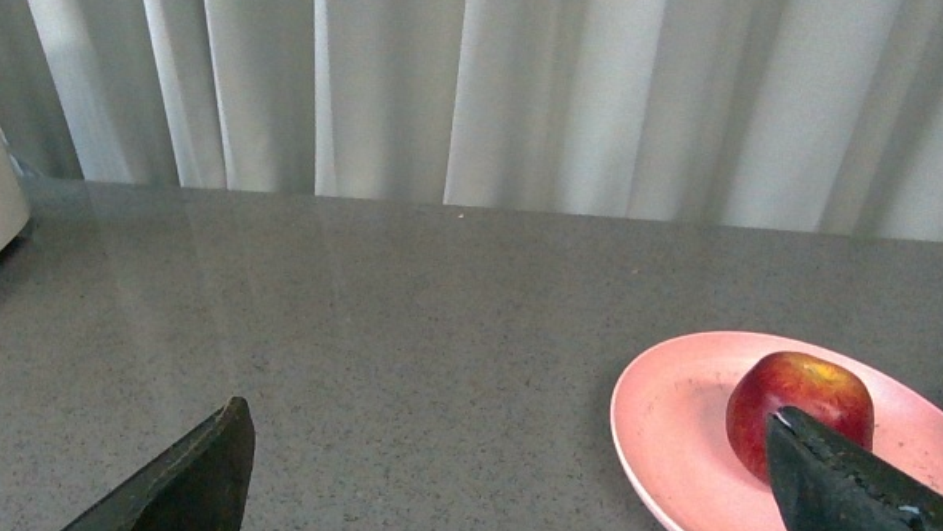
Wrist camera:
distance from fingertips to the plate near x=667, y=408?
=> 381 mm.
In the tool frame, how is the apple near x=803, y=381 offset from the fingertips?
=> Right by 199 mm, down by 160 mm and forward by 214 mm.
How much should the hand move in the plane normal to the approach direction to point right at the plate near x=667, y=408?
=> Right by 148 mm and down by 226 mm.
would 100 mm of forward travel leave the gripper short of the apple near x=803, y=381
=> Yes.
